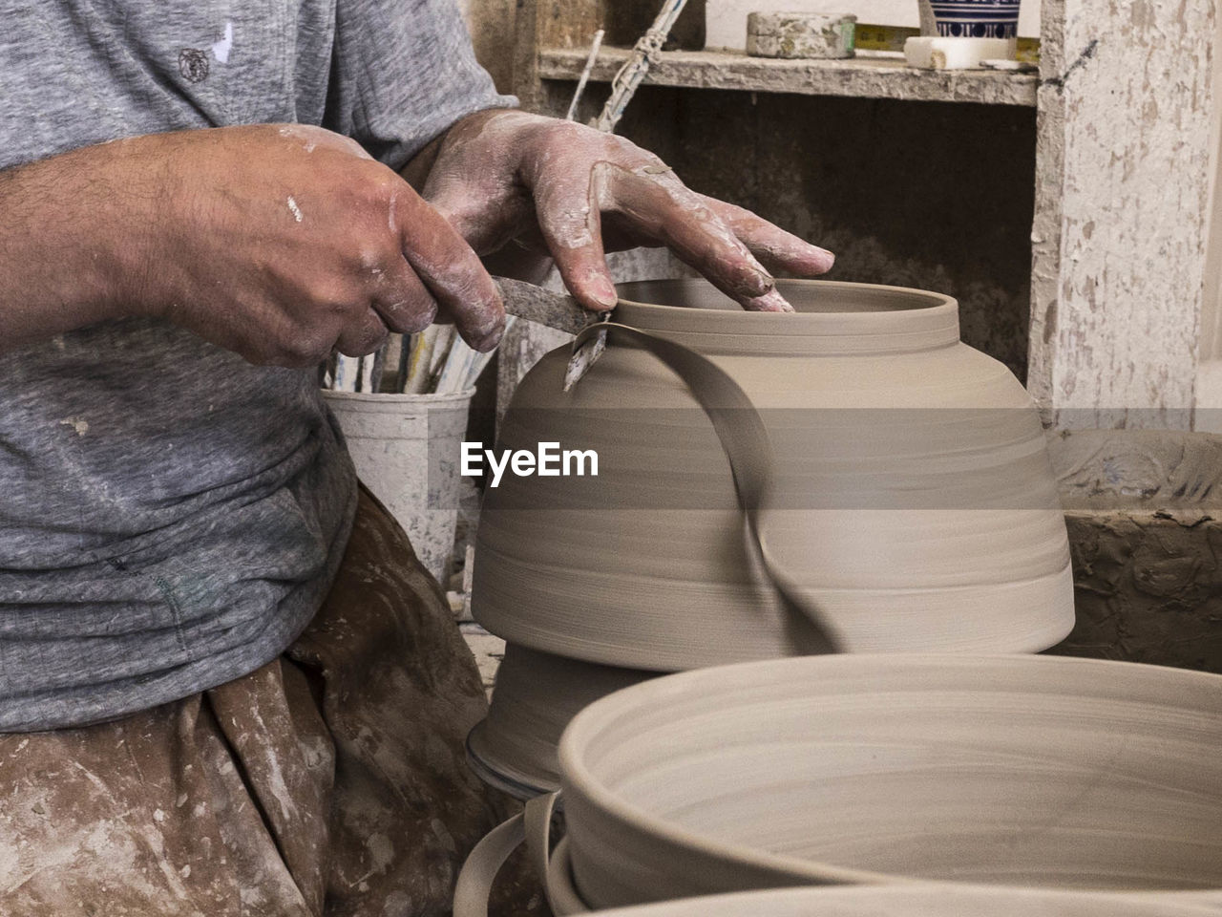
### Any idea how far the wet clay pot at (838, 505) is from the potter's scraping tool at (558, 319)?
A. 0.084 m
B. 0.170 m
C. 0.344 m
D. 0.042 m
B. 0.170 m

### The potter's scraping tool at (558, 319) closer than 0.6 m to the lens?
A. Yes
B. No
B. No

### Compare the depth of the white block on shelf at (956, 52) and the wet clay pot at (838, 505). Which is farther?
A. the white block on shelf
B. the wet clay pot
A. the white block on shelf

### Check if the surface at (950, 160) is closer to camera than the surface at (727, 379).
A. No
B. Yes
A. No

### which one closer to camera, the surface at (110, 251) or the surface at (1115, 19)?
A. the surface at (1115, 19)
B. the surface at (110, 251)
B. the surface at (110, 251)

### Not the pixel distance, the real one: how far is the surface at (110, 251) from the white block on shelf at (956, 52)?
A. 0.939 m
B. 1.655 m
A. 0.939 m

